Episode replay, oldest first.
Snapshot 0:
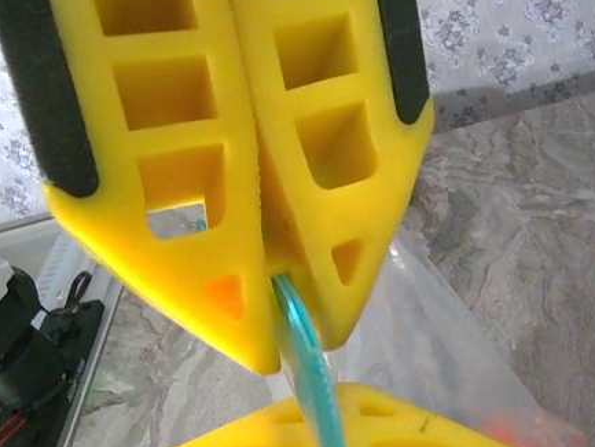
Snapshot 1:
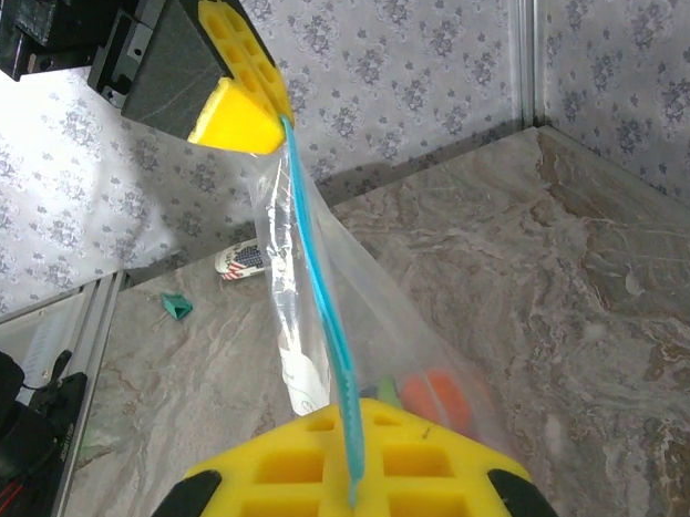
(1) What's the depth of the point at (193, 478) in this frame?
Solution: ~6.3 centimetres
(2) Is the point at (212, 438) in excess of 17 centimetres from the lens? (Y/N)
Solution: Y
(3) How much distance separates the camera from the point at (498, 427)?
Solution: ~35.7 centimetres
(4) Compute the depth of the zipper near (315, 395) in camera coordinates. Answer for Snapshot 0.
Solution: ~6.8 centimetres
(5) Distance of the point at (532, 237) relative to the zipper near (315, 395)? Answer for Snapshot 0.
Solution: ~45.3 centimetres
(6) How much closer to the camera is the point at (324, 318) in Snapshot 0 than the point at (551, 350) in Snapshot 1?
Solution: 31.8 centimetres
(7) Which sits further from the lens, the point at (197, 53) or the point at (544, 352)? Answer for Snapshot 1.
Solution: the point at (544, 352)
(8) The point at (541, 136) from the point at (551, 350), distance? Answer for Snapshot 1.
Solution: ~38.7 centimetres
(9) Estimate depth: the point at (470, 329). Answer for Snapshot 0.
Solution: ~42.4 centimetres
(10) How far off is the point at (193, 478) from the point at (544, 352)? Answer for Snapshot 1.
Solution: ~39.5 centimetres
